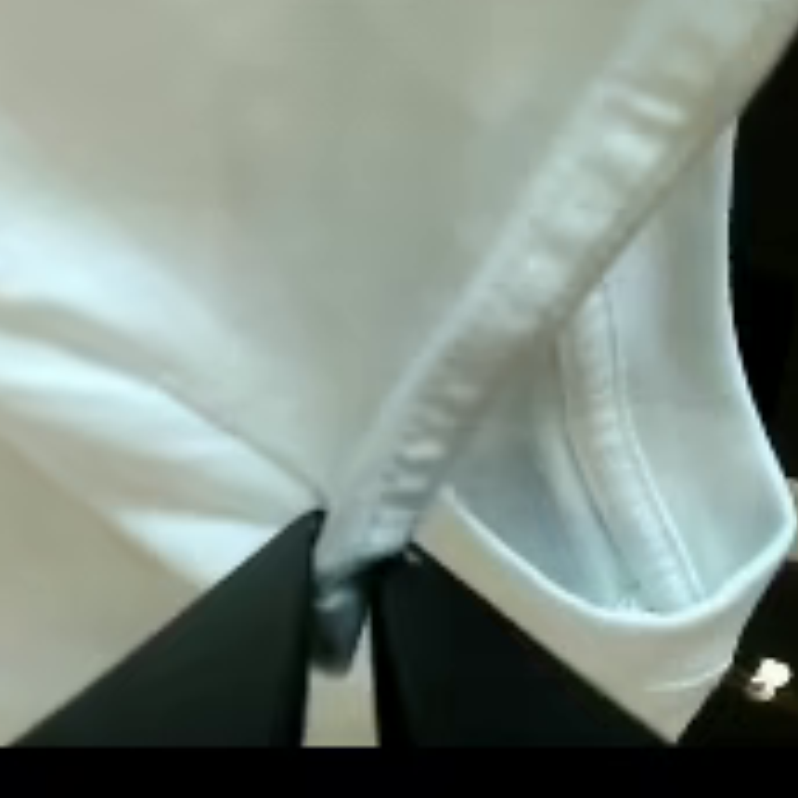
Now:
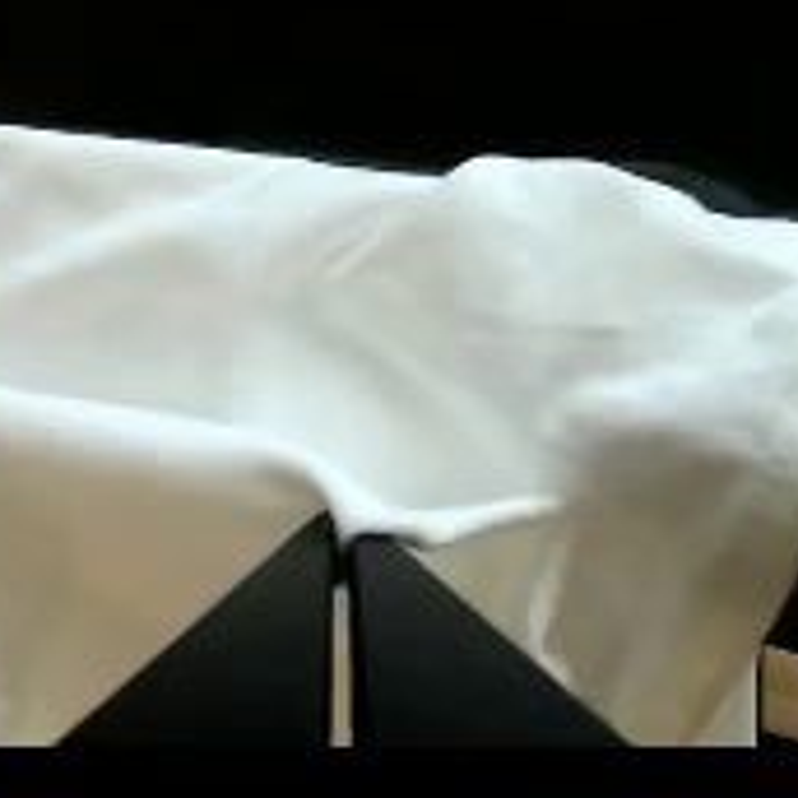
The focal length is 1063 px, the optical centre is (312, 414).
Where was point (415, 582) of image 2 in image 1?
on the gripper
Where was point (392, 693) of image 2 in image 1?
on the gripper
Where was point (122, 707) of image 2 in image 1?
on the gripper
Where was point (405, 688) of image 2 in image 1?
on the gripper
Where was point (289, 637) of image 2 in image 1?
on the gripper
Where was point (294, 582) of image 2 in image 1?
on the gripper
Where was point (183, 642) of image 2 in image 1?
on the gripper
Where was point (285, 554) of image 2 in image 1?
on the gripper
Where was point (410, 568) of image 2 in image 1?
on the gripper
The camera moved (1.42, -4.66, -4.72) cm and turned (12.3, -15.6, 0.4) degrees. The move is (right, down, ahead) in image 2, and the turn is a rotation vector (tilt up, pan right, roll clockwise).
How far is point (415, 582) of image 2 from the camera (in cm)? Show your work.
In image 1: it moves with the camera, so can't triangulate
Depth ≈ 13.7 cm
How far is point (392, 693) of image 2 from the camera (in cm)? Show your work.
In image 1: it moves with the camera, so can't triangulate
Depth ≈ 11.0 cm
